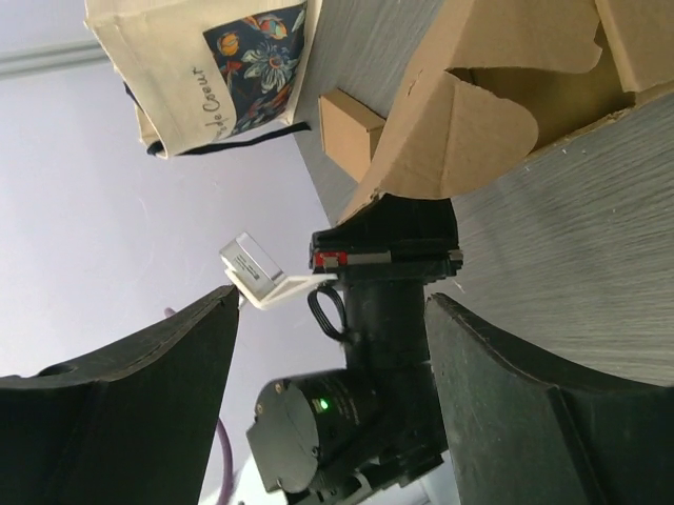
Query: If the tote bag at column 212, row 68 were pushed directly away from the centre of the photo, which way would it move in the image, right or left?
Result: left
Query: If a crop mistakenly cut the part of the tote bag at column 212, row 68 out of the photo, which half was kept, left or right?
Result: right
